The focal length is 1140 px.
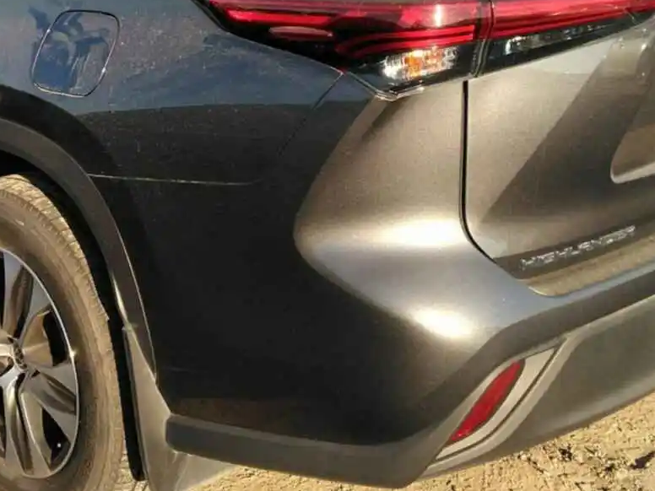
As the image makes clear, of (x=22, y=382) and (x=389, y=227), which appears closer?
(x=389, y=227)

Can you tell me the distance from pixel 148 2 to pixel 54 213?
564 millimetres

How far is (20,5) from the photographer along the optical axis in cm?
239

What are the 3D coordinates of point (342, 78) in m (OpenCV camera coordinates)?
(0.02, -0.28, 1.92)

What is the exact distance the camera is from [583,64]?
6.61ft

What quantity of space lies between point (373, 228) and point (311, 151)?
17 centimetres

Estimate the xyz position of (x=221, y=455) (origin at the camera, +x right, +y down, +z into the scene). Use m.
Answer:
(-0.21, 0.41, 2.28)

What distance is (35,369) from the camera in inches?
103

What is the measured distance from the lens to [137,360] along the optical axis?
235 centimetres

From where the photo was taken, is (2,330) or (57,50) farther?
(2,330)

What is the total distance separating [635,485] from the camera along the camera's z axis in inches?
120

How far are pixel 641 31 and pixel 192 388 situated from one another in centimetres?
108

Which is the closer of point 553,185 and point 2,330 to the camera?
point 553,185

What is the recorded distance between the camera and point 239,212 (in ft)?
6.75

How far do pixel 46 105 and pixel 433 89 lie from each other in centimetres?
85

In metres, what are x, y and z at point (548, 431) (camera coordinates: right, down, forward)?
(0.41, 0.34, 2.24)

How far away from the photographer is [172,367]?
7.48ft

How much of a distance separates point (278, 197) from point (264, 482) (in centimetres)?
125

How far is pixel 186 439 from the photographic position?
232cm

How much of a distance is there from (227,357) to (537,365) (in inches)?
22.2

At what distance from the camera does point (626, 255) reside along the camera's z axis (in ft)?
7.42
